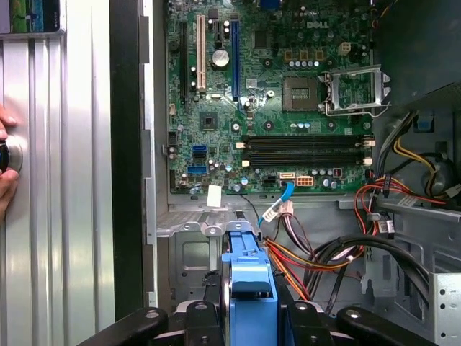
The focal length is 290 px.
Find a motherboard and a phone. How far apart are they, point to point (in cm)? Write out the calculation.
Motherboard: at (253, 89), depth ~ 33.8 cm
Phone: at (24, 18), depth ~ 34.2 cm
Offset across the image ~ 29.1 cm
Depth offset = 34.2 - 33.8 = 0.4 cm
Straight-line distance = sqrt(offset across the image**2 + depth offset**2) = sqrt(29.1**2 + 0.4**2) = 29.1 cm
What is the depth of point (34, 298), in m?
0.36
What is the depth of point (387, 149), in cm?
32.9
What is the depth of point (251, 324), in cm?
12.0
